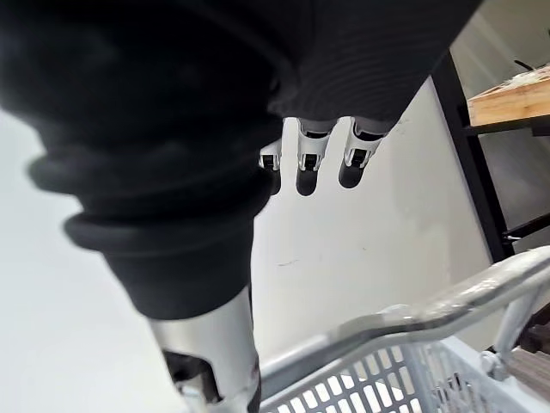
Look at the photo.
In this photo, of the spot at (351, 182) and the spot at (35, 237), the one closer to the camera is the spot at (351, 182).
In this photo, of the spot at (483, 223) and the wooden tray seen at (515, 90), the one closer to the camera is the wooden tray seen at (515, 90).
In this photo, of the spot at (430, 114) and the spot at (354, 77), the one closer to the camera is the spot at (354, 77).
